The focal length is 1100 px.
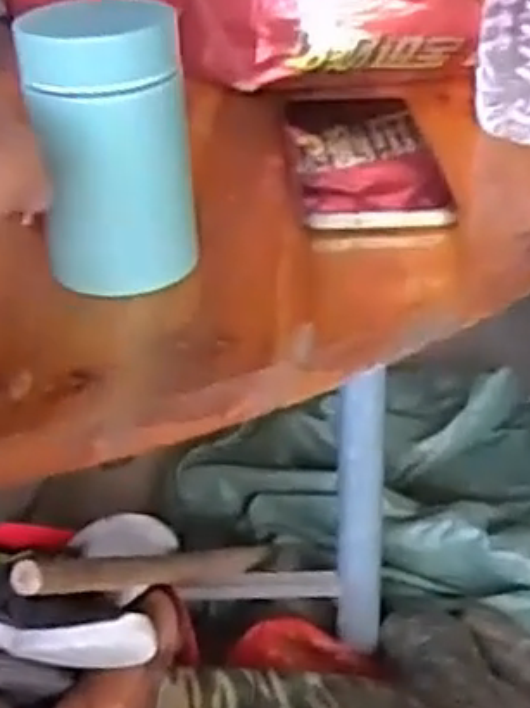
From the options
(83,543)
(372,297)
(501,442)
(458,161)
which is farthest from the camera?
(501,442)

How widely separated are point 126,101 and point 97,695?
956mm

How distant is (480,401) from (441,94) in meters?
1.172

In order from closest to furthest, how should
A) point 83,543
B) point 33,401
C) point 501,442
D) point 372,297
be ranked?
point 33,401 → point 372,297 → point 83,543 → point 501,442

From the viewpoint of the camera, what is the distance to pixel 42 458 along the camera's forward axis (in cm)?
40.0

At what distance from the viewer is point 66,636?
1090mm

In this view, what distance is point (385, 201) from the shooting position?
729 mm

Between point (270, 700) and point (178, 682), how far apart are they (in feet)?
0.325

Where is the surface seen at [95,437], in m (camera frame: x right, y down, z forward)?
(-0.064, 0.032, 0.417)

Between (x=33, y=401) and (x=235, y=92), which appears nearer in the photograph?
(x=33, y=401)

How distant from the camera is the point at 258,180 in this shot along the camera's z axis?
608 mm

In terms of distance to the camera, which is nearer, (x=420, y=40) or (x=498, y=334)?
(x=420, y=40)

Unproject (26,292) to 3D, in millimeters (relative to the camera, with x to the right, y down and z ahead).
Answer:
(-127, -33, 587)

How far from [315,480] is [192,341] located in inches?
57.02

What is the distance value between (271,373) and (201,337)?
0.110 ft

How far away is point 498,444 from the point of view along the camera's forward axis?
188.3 centimetres

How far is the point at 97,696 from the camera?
1251 millimetres

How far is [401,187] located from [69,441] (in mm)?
382

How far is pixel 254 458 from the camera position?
1874 mm

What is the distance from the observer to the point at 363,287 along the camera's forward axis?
490 millimetres

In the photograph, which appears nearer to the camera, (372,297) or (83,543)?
(372,297)

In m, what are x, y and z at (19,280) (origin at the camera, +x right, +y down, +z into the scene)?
(-0.130, -0.039, 0.582)

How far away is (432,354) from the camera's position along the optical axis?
1.932 metres
